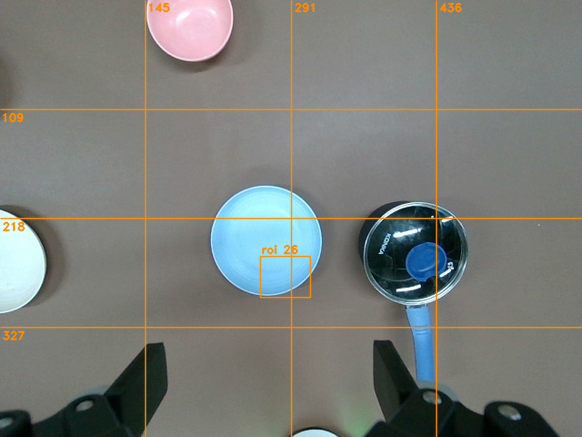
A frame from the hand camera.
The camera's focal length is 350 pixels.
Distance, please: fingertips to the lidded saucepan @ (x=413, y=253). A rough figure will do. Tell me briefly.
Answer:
My estimate: 43 centimetres.
